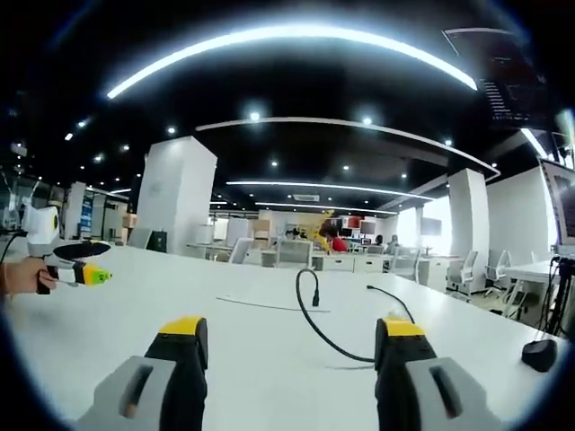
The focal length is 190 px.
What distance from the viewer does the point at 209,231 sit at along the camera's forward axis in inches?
104.78

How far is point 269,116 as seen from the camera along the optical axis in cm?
272.9

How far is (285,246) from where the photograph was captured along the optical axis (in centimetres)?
239.8

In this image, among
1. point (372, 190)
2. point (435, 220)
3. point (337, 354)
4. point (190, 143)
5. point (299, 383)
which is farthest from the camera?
point (372, 190)

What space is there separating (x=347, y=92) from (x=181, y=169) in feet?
8.985

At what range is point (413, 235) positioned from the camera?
5.399m

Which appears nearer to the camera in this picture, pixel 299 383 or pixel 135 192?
pixel 299 383

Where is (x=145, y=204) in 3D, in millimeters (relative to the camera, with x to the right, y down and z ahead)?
(-2520, -412, 2590)

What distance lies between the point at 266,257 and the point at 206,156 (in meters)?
2.244

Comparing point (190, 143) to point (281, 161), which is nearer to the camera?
point (190, 143)

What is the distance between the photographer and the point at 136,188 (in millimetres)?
2644

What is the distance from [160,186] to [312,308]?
3.213 metres

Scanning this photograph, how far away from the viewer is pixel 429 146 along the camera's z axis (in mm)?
2750

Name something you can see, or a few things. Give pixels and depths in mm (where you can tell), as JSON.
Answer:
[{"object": "thin flat strip", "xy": [264, 305], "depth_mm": 440}, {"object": "black data cable", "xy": [316, 329]}, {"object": "white desk", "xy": [225, 341], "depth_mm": 250}]

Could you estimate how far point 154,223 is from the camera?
2.553 m

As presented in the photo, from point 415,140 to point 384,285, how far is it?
337.8 cm

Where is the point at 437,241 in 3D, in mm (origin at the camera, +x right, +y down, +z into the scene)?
(4624, 444, 4653)

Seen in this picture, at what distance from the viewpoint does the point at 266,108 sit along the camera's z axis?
8.319 feet
